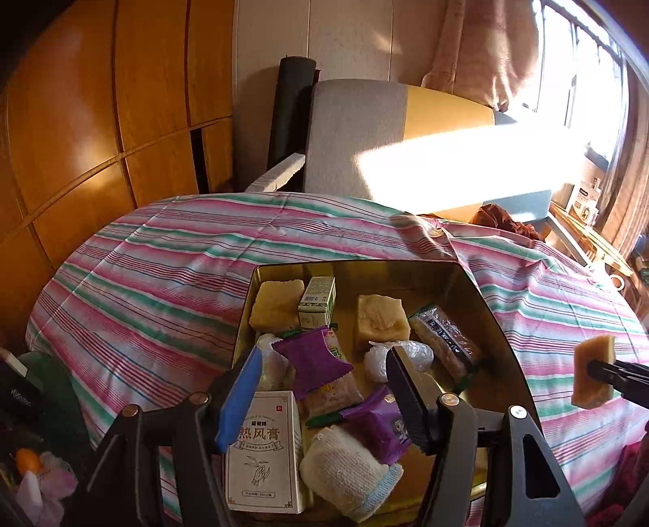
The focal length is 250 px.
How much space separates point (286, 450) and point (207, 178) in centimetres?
115.9

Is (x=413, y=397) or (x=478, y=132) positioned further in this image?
(x=478, y=132)

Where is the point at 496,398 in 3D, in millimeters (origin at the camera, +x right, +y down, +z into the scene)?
(200, 131, 212)

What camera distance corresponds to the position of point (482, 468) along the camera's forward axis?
158 mm

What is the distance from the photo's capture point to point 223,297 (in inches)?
12.76

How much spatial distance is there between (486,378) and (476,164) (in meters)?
0.900

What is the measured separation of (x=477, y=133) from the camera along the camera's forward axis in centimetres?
71.0

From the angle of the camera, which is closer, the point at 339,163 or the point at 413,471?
the point at 413,471

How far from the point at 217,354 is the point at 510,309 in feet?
1.385

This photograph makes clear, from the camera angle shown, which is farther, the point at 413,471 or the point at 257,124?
the point at 257,124

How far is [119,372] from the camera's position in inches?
8.61

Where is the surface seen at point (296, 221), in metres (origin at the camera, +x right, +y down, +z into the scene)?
(-0.051, -0.121, 0.467)

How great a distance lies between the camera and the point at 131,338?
0.258 m

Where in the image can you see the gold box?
(499, 324)

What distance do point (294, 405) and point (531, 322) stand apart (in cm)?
39.0

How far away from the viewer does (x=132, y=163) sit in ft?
1.917

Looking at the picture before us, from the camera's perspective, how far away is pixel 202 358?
25.2cm

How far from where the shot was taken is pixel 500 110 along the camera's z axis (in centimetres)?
68.6
